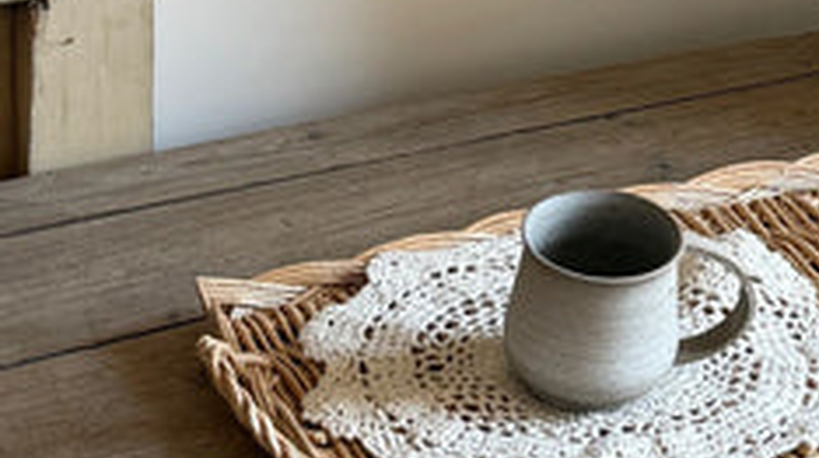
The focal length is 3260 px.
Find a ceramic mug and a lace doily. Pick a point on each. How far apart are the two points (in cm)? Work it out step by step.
Ceramic mug: pixel (607, 298), depth ≈ 140.4 cm
Lace doily: pixel (617, 456), depth ≈ 141.2 cm
Offset across the image ≈ 6.9 cm
Depth offset = 141.2 - 140.4 = 0.8 cm
Distance = √(offset across the image² + depth offset²) = √(6.9² + 0.8²) = 6.9 cm
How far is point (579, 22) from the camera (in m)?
1.917
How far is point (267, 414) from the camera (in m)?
1.430
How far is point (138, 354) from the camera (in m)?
1.504
